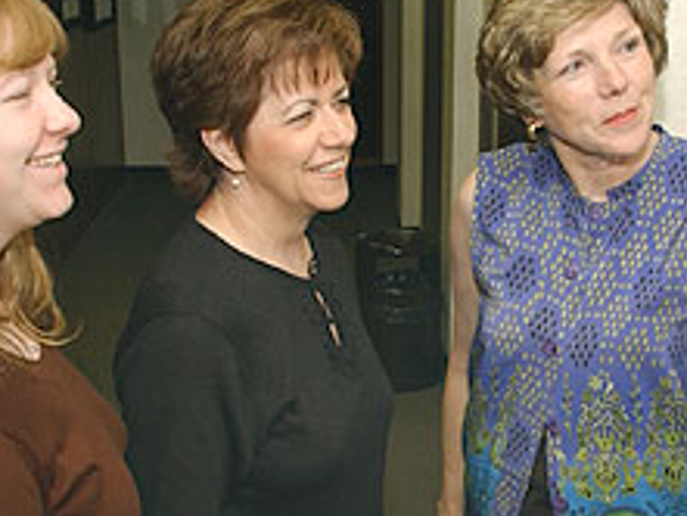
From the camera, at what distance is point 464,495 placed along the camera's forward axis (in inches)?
73.5

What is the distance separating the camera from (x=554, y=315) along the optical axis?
1.60 meters

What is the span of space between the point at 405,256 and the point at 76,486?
4.07 metres

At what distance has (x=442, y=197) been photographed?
610 cm

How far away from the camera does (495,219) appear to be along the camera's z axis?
67.2 inches

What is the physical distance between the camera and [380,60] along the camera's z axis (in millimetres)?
9822

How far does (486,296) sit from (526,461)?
232 millimetres

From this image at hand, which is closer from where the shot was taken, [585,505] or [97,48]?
[585,505]

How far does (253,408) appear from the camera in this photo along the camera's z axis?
1.43 meters

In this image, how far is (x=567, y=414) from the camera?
159 cm

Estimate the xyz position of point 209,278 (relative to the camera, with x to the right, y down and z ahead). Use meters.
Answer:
(-0.15, 0.02, 1.46)

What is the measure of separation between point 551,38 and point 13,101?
0.67 meters

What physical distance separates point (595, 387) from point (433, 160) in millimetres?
5316

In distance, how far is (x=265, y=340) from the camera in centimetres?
145

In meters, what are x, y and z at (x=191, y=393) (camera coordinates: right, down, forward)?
(-0.16, 0.14, 1.39)

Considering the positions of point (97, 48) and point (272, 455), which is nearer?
point (272, 455)

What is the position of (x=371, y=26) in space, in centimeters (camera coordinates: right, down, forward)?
(23, -173, 976)

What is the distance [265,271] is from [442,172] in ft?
14.2

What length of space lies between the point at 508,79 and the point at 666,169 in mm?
229

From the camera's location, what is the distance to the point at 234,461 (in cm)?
143
